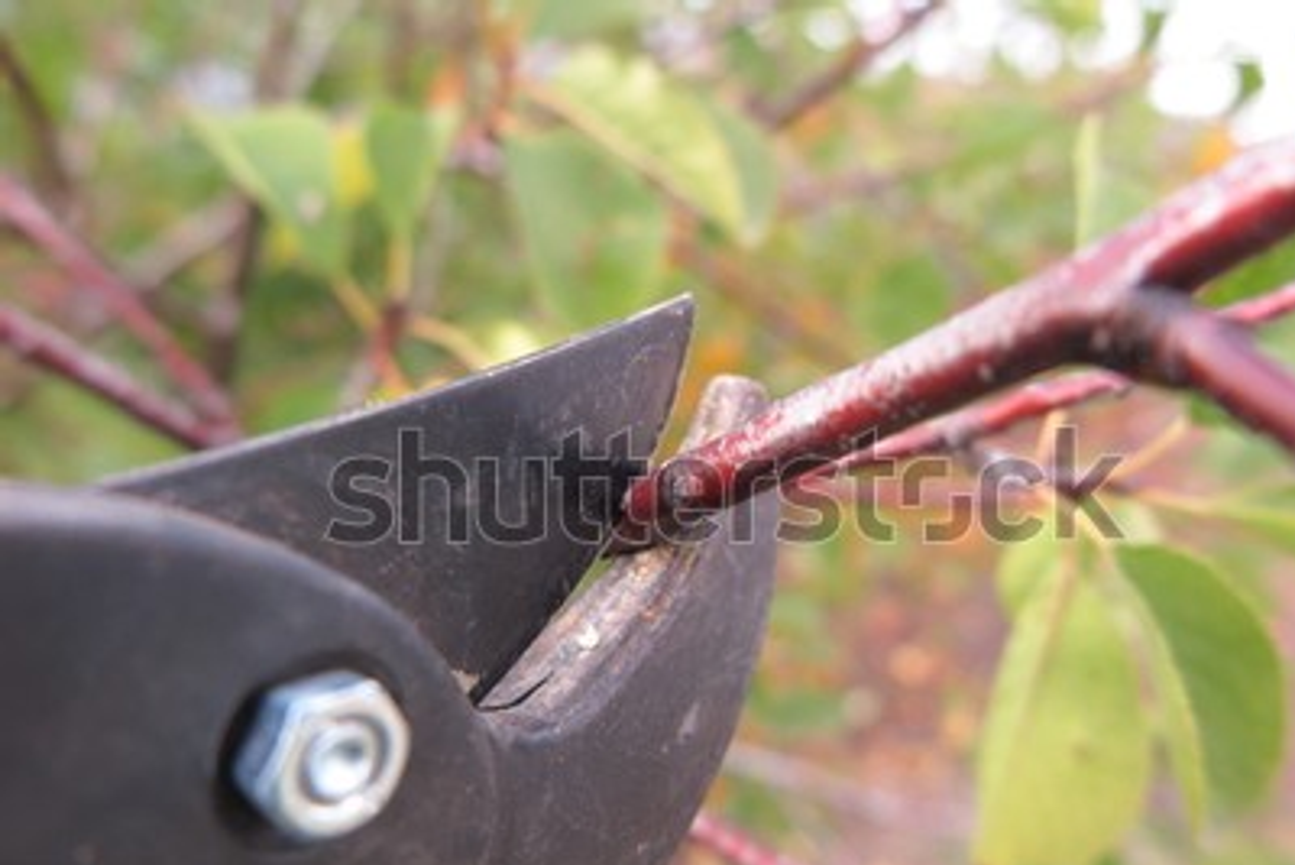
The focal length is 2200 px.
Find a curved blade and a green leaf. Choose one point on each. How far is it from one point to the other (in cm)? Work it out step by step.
Curved blade: pixel (461, 487), depth ≈ 18.7 cm
Green leaf: pixel (1060, 737), depth ≈ 26.9 cm
Gap in the image plane ≈ 7.0 cm
Depth gap = 26.9 − 18.7 = 8.2 cm
Total distance = √(gap in the image plane² + depth gap²) = √(7.0² + 8.2²) = 10.8 cm
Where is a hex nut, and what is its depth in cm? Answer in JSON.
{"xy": [322, 756], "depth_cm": 16.3}
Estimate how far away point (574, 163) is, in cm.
30.5
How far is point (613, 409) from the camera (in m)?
0.19
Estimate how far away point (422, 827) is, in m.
0.17
